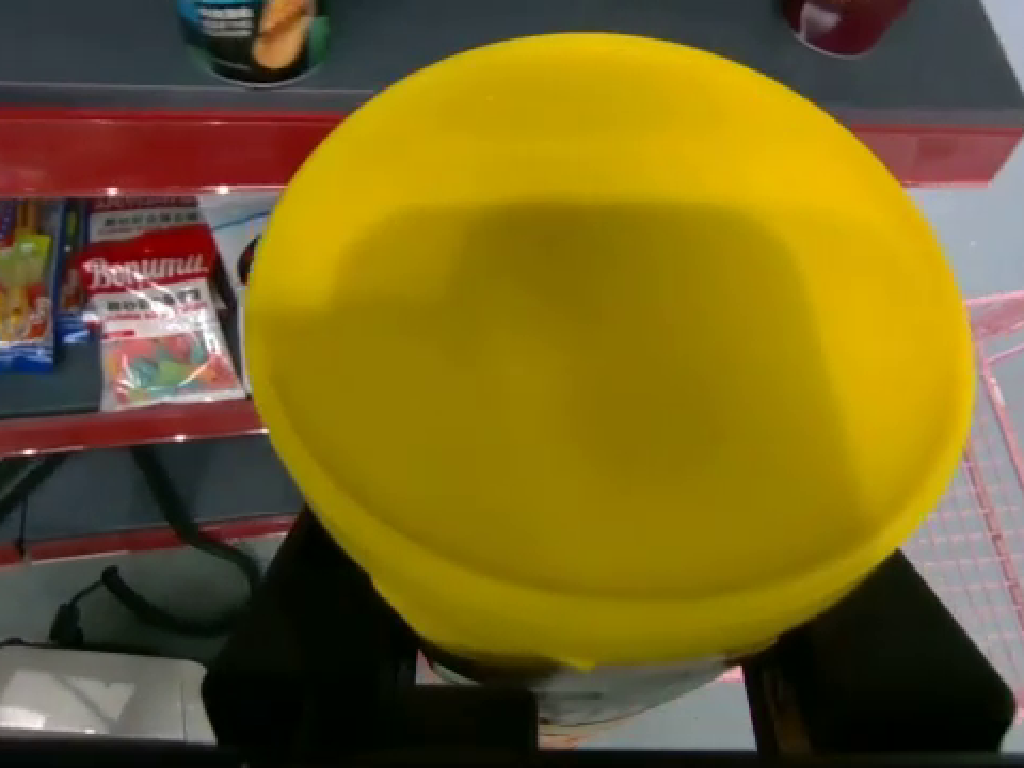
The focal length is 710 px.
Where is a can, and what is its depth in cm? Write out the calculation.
Position in the image: (257, 39)
Edge pixels: (188, 42), (327, 42)
Apparent size = 327 − 188 = 139 px
Actual size ≈ 5.8 cm
Distance = focal length × actual size ÷ apparent size = 710 × 5.8 ÷ 139 = 29.6 cm
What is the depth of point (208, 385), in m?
0.67
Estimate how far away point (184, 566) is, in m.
1.06
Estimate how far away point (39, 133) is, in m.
0.30
